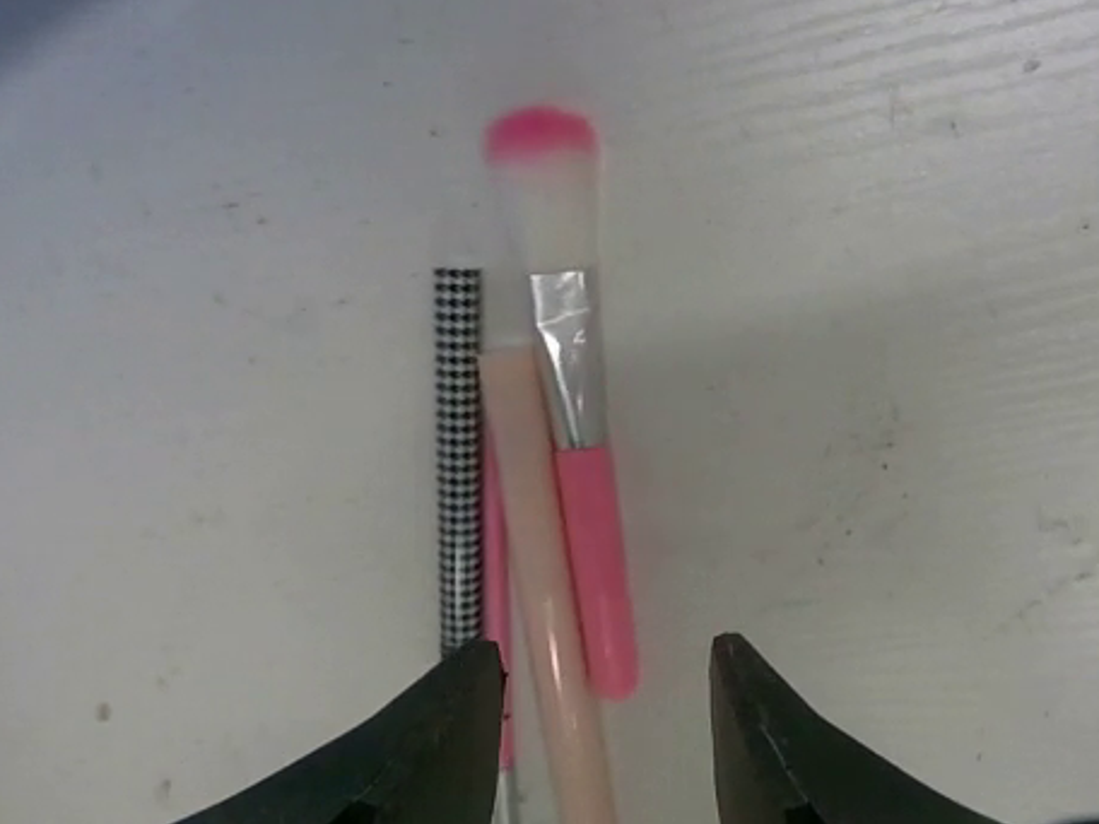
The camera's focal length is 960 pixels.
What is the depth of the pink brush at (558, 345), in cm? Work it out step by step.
Actual size ≈ 11.1 cm
Edge pixels: (539, 106), (581, 634)
Size in the image = √((581 − 539)² + (634 − 106)²) = 530 px
Depth = focal length × actual size / size in the image = 960 × 11.1 / 530 = 20.1 cm
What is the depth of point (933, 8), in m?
0.163
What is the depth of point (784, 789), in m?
0.086
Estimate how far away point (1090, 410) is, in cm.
17.7
